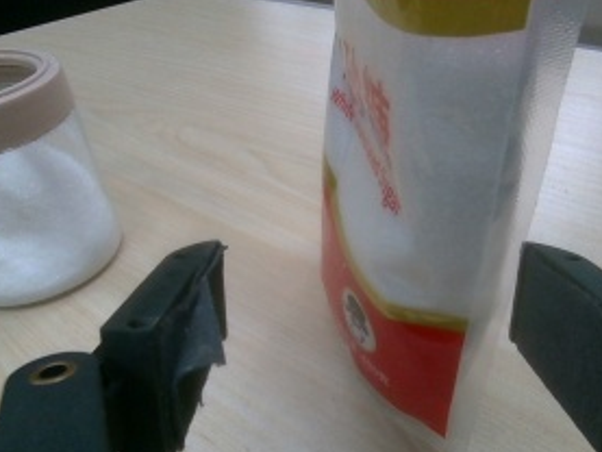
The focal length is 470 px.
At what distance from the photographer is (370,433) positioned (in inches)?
6.46

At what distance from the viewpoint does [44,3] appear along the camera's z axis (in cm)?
79.1

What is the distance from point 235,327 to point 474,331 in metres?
0.112

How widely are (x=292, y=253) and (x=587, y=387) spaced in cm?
17.5

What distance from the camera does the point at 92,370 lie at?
0.065 meters

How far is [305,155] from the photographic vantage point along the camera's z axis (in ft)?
1.035

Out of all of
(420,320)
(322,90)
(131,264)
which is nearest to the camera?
(420,320)

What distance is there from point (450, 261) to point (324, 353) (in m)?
0.096

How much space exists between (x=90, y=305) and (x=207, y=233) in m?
0.068

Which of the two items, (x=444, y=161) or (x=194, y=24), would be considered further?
(x=194, y=24)

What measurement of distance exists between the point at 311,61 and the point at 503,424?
0.369m

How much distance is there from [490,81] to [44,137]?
0.172 metres

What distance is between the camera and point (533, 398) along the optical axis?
170 mm

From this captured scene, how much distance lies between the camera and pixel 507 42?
0.254 ft

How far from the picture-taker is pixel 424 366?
0.138 m

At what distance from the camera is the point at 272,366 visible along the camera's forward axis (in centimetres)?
18.9

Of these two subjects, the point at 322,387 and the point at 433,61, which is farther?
the point at 322,387

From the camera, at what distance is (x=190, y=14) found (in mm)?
593

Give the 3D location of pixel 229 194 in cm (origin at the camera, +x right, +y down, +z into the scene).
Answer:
(-4.2, -1.9, 28.4)

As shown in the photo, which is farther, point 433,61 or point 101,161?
point 101,161

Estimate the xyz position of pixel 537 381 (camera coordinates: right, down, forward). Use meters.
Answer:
(0.091, 0.060, 0.174)

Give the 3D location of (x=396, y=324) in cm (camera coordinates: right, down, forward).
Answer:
(2.8, 2.9, 13.6)

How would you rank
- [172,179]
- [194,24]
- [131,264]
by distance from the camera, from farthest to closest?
[194,24] → [172,179] → [131,264]
